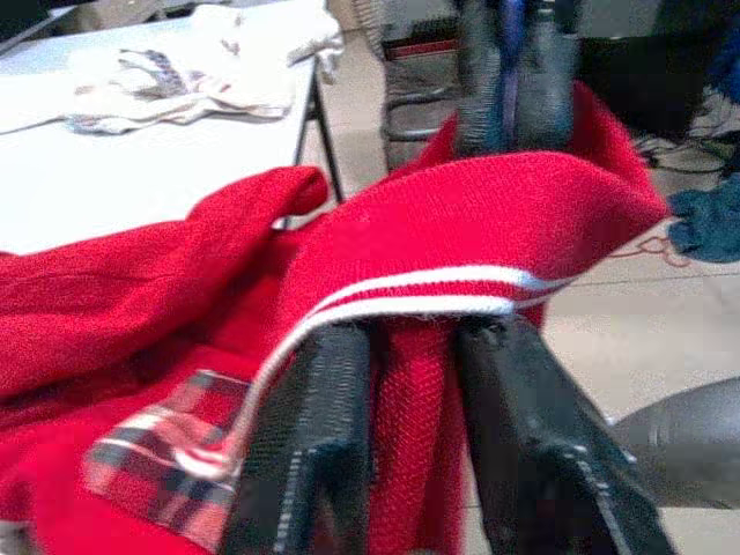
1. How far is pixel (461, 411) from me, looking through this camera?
Roughly 8.2 cm from the viewpoint.
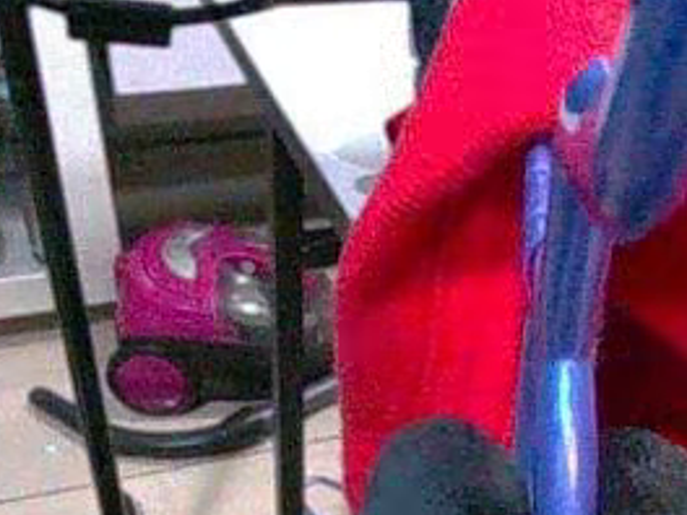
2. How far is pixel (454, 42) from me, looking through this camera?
Roughly 14.1 cm from the viewpoint.
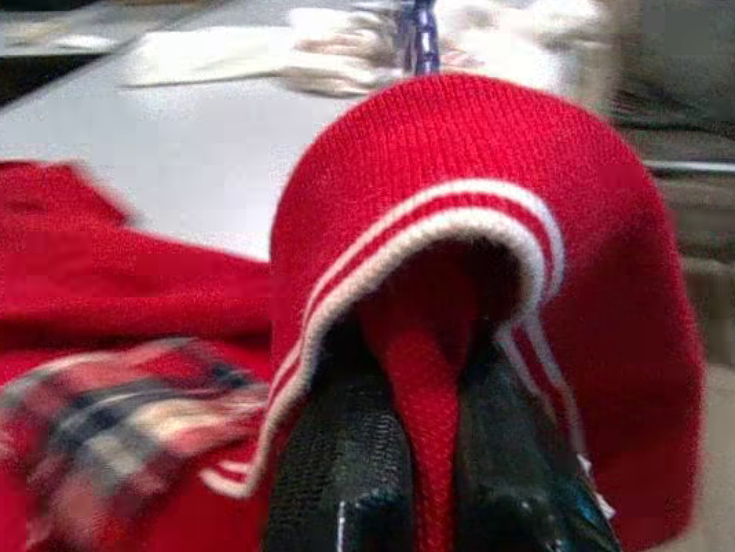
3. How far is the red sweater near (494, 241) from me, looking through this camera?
Roughly 6.5 cm from the viewpoint.
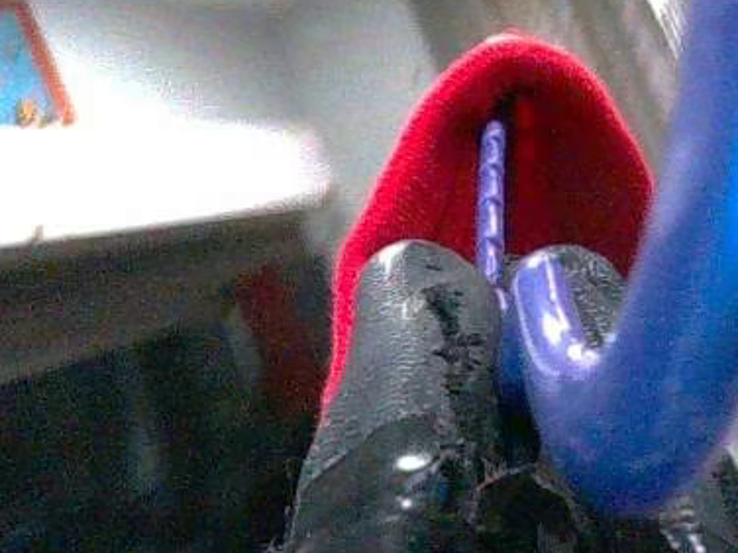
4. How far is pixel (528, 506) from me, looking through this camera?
Roughly 6.2 cm from the viewpoint.
